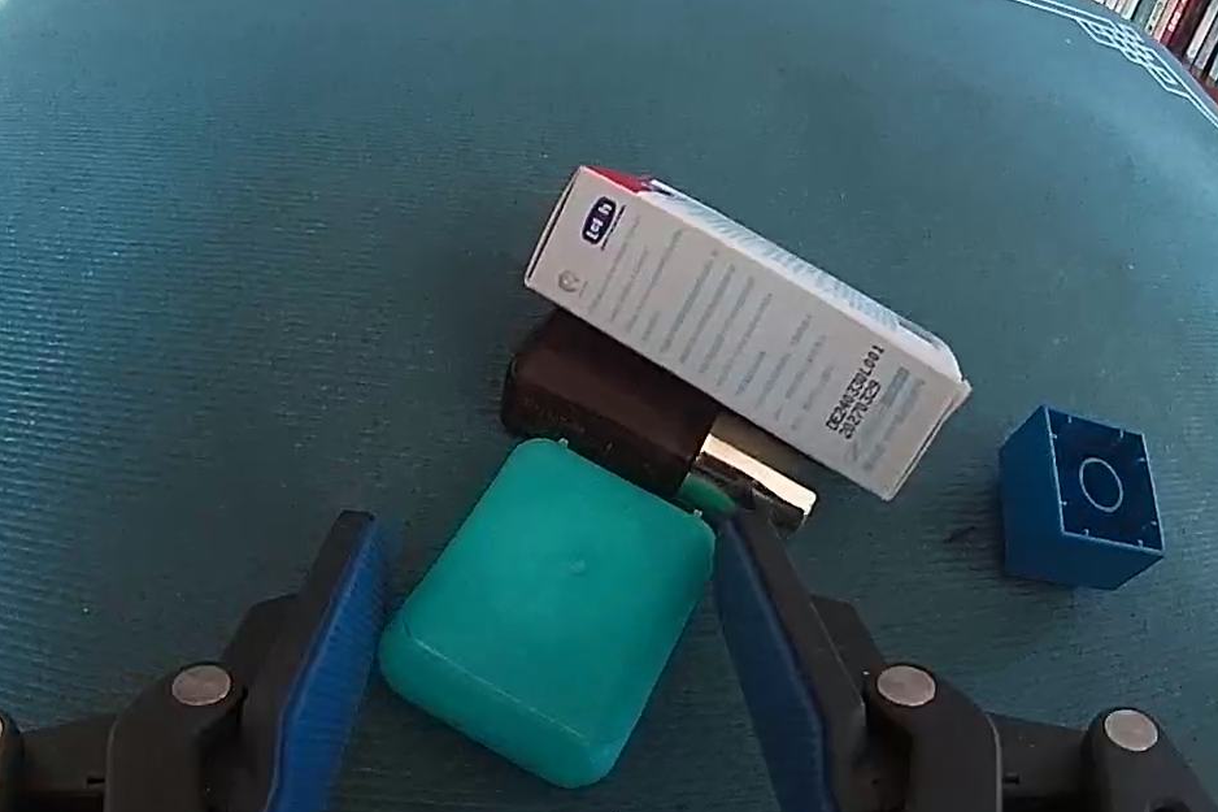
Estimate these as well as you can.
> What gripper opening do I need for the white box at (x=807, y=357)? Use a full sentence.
Side to side, the width of the white box at (x=807, y=357) is about 2.6 cm.
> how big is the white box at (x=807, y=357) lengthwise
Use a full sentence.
In the real world, the longest dimension of the white box at (x=807, y=357) is about 7.2 cm.
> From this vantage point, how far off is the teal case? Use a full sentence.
The distance from the camera to the teal case comes out to 10.6 cm.
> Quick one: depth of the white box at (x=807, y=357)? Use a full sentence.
Along the camera's viewing axis, the white box at (x=807, y=357) is 12.2 cm out.
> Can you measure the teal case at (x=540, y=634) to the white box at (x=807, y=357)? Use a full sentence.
The distance separating the teal case at (x=540, y=634) and the white box at (x=807, y=357) is roughly 5.9 cm.
